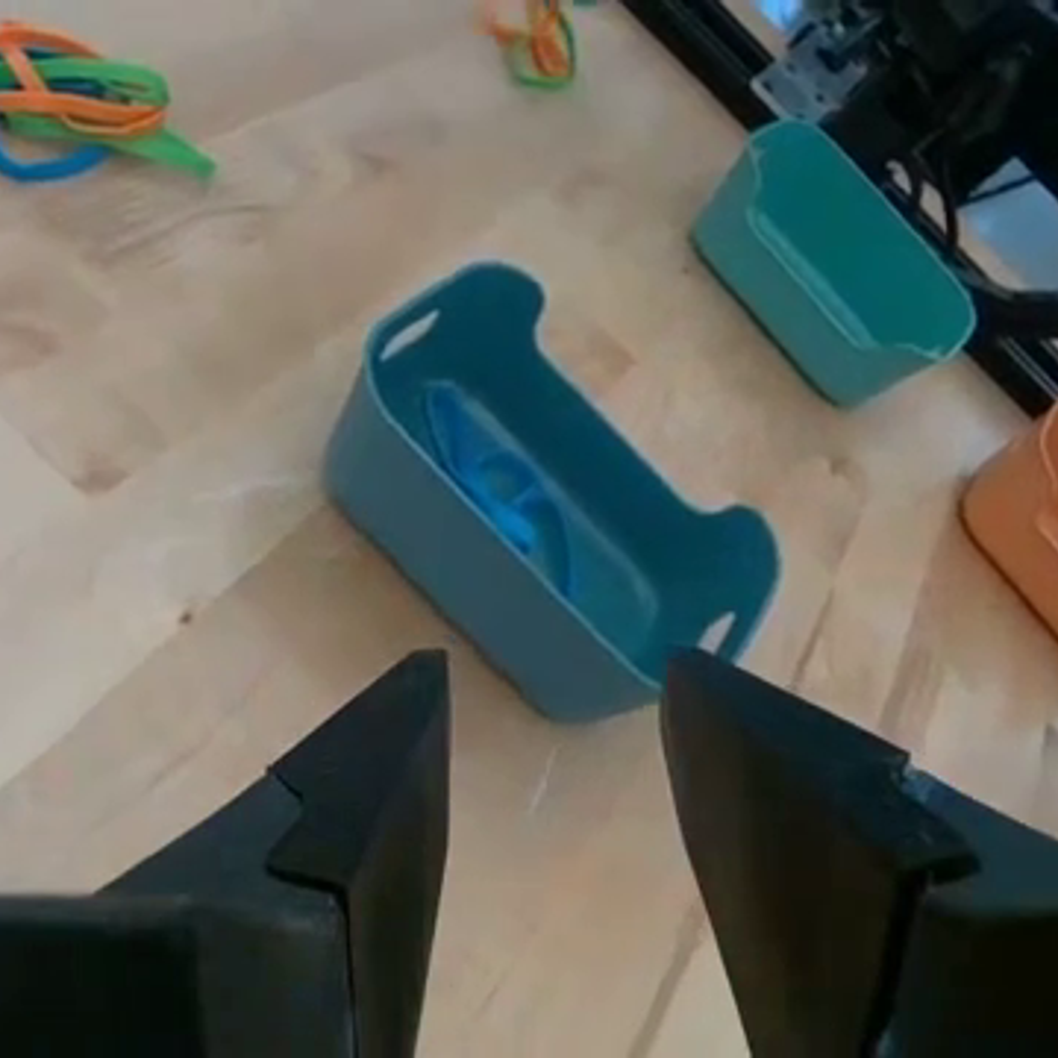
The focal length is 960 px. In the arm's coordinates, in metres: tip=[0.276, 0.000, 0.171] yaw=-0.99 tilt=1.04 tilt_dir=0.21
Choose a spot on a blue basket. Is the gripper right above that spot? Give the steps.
Blue basket: pixel (486, 474)
Spot straight below the gripper: (134, 949)
Offset right in the image ~ 0.096 m
Offset up in the image ~ 0.176 m
Image right, in the arm's axes = (cos(yaw), sin(yaw)) = (cos(-0.99), sin(-0.99)) = (0.549, -0.836)
Image up, in the arm's axes = (-sin(yaw), cos(yaw)) = (0.836, 0.549)
Move = offset right * image right + offset up * image up = 0.096 * (0.549, -0.836) + 0.176 * (0.836, 0.549) = (0.200, 0.016) m
New position = tip + move = (0.276, 0.000) + (0.200, 0.016) = (0.476, 0.016) m
Distance to move = sqrt(0.200**2 + 0.016**2) = 0.201 m
Lined up (within 0.02 m)? 0.201 >= 0.02, so no
